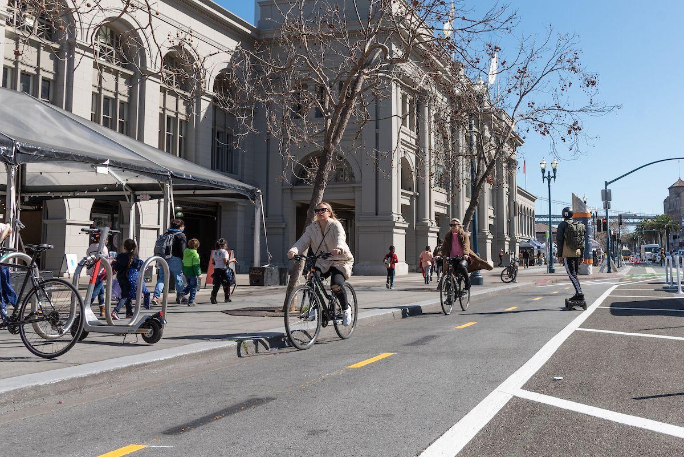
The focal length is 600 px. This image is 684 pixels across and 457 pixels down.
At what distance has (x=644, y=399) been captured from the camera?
16.3ft

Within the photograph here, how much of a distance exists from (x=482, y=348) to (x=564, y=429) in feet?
11.7

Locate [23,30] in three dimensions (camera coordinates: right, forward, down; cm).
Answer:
(-601, 1137, -373)

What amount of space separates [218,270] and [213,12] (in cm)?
2023

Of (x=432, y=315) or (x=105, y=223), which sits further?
(x=105, y=223)

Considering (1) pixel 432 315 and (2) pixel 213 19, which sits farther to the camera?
(2) pixel 213 19

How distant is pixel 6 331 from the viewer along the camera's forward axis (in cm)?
863

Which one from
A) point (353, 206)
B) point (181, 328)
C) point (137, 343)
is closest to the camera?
point (137, 343)

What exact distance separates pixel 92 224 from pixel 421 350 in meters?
17.5

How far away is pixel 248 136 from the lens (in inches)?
1396

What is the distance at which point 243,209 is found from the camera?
34.4 meters

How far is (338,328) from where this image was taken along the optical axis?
8.62 m

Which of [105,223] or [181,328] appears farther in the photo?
[105,223]

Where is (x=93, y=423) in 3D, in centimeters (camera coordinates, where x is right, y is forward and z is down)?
(-185, 448, 145)

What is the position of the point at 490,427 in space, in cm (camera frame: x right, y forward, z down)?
(103, 418, 138)

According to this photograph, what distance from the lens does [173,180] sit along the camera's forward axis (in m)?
12.7

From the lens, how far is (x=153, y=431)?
4.21m

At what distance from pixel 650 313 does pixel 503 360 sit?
6771 millimetres

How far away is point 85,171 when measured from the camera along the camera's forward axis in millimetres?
14109

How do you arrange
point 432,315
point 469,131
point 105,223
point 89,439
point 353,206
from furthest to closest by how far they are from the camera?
point 353,206, point 105,223, point 469,131, point 432,315, point 89,439

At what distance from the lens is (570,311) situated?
1262cm

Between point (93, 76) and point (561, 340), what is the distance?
2316 centimetres

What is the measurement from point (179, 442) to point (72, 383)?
2.06 m
